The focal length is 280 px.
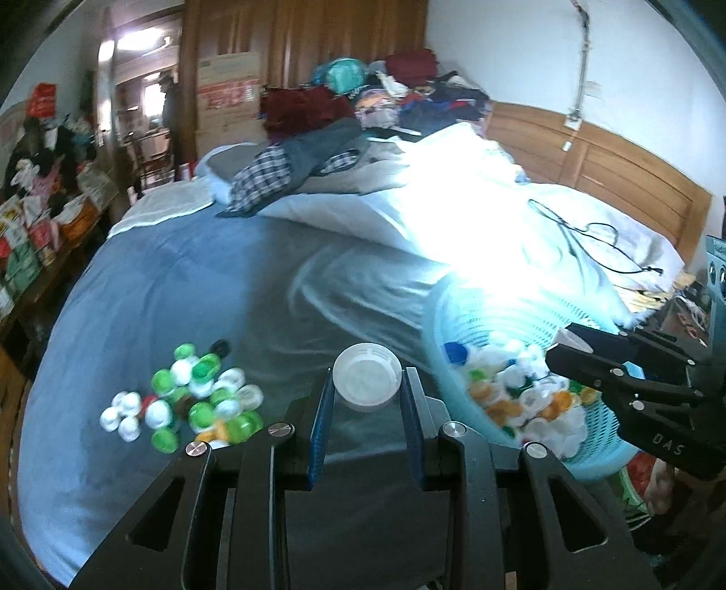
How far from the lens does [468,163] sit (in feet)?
3.555

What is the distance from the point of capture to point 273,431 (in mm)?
76

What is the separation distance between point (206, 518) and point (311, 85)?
6.914ft

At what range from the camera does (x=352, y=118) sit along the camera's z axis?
3.522 ft

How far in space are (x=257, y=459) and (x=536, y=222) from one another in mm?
779

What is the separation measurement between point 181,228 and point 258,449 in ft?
2.673

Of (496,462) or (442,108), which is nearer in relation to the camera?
(496,462)

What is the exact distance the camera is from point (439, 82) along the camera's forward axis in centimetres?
134.3

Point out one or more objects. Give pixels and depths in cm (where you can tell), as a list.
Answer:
- basket (594, 435)
- blue bedsheet (181, 282): 47.0 cm
- white bottle cap (366, 382): 11.3 cm
- black cable (566, 224)
- white pillow (408, 213): 69.3 cm

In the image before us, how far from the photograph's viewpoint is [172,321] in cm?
38.7

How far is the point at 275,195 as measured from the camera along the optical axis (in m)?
0.720

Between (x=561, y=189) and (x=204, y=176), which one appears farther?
(x=204, y=176)

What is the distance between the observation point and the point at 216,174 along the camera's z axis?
0.797 metres

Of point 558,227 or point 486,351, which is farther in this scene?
point 558,227

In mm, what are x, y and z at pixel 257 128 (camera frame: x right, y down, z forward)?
(-611, -1028, 1279)

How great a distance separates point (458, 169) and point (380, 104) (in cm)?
92.2

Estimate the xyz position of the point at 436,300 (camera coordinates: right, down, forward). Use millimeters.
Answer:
(84, -8, 317)

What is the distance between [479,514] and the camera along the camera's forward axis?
4.6cm
